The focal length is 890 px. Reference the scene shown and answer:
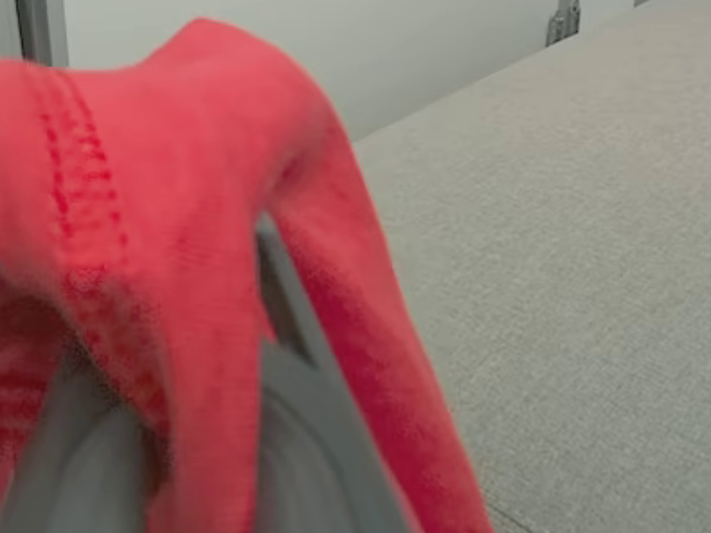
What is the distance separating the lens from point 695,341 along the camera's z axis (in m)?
0.496

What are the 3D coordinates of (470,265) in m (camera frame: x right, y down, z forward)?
(0.069, -0.002, 0.552)

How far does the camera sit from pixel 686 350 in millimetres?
489

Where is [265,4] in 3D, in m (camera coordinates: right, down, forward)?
(-0.095, -0.286, 0.931)

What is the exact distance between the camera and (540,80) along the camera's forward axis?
2.718 ft

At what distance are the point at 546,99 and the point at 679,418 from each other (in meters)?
0.387

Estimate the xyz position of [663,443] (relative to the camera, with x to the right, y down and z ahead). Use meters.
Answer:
(0.142, 0.081, 0.443)

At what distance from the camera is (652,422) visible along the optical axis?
45.3cm

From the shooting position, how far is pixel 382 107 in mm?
1210

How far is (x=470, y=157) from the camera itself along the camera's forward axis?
67.4 cm

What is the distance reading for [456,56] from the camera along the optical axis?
51.66 inches

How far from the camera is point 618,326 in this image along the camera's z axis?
1.656ft

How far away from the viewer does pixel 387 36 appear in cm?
115.1
